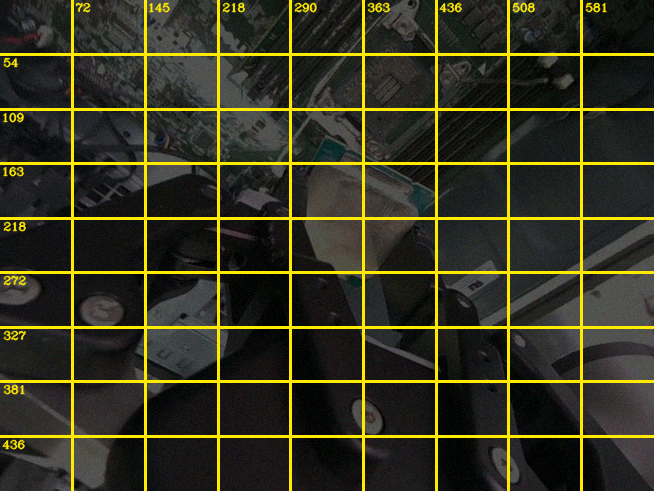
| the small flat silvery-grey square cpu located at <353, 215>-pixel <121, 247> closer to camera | Pixel <121, 247> |
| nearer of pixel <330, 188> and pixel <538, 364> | Pixel <538, 364> |
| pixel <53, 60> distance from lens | 28 cm |
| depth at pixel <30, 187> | 25 cm |
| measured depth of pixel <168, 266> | 10 cm |
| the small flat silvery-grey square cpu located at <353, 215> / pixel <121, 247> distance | 9 cm |
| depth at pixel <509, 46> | 27 cm |
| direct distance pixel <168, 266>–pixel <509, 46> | 27 cm |
